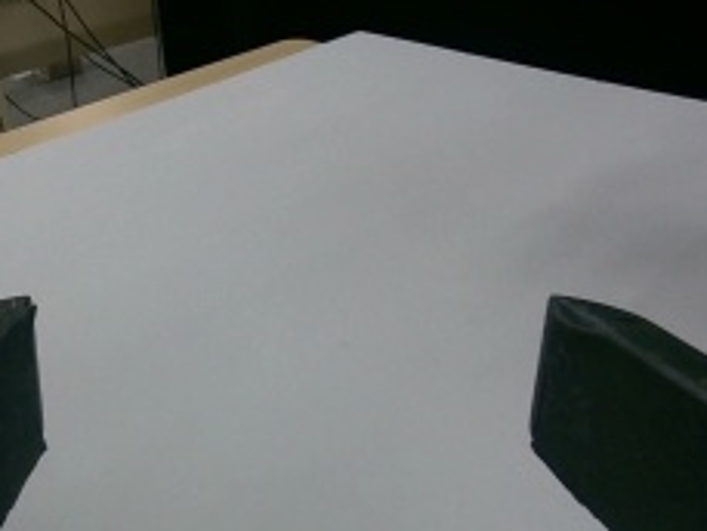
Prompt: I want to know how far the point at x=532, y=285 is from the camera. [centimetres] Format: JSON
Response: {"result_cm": 34.8}

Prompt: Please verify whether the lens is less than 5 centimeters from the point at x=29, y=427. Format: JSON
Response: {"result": false}

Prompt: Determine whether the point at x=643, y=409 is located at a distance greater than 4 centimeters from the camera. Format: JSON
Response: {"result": true}

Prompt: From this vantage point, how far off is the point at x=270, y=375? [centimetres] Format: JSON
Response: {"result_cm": 28.2}

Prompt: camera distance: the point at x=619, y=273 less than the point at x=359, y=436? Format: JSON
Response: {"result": false}

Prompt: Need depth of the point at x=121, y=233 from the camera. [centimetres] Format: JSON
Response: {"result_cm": 37.0}

